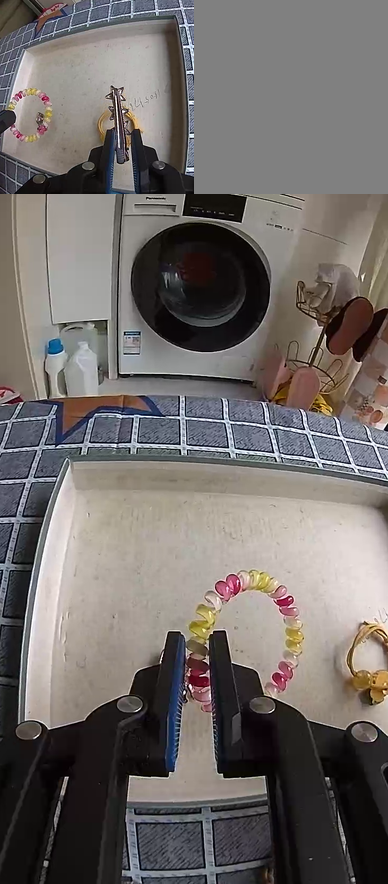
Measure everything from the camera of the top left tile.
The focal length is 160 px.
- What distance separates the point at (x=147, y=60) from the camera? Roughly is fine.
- around 201 mm
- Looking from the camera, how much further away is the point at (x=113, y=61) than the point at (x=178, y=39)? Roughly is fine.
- around 54 mm
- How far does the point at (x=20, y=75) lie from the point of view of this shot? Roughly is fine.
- around 295 mm
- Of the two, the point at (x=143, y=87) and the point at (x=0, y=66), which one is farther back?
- the point at (x=0, y=66)
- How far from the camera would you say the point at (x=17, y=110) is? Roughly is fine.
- around 285 mm
